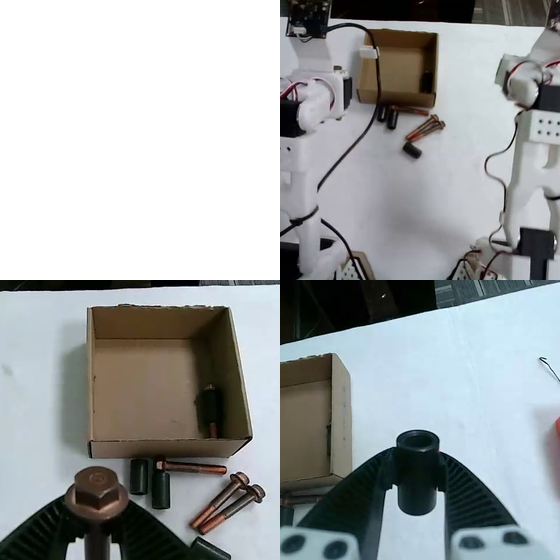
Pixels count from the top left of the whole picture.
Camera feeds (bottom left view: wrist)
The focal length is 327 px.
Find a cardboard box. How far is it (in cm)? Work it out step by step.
Location: (162, 448)
Edge pixels: (169, 306), (169, 456)
Apparent span = 456 - 306 = 150 px
True span: about 16.4 cm
Distance from the camera = focal length * true span / apparent span = 327 * 16.4 / 150 = 35.8 cm
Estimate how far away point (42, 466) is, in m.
0.345
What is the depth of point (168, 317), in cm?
36.8
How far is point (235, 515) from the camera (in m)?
0.329
